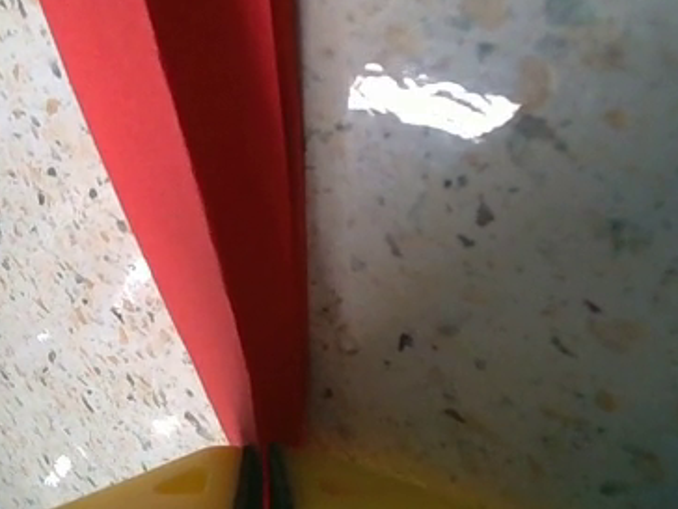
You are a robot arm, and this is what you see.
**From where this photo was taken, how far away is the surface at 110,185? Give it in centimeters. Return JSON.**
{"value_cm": 9.7}

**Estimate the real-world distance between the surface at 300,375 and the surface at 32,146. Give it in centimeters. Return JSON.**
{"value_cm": 5.5}

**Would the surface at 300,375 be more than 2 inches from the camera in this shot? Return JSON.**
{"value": true}

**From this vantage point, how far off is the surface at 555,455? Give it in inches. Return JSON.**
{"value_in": 2.8}

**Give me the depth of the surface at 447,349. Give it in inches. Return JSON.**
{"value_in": 2.9}

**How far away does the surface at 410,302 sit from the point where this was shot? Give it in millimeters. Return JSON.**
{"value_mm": 74}

